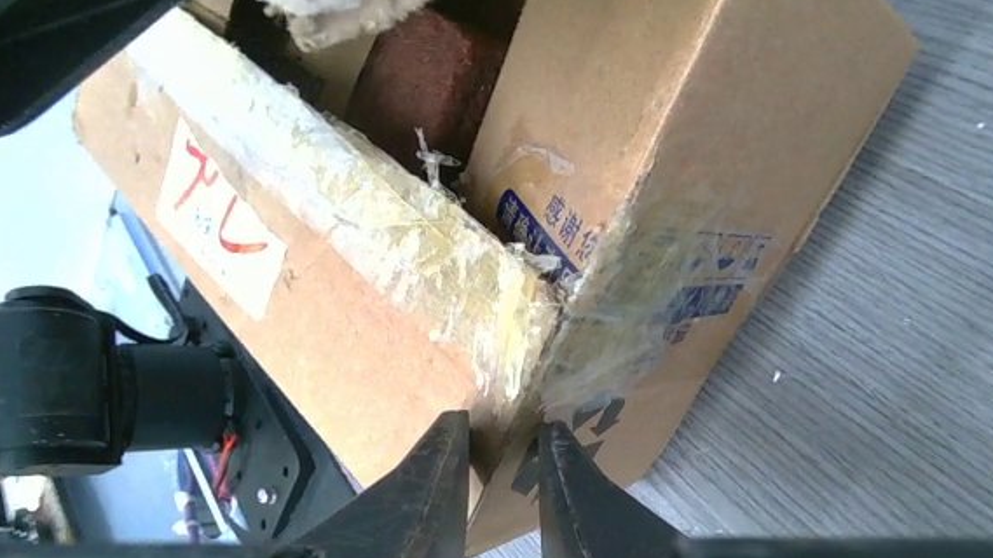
Measured at the fingertips, my distance to the box at column 693, row 91 is 8 centimeters.
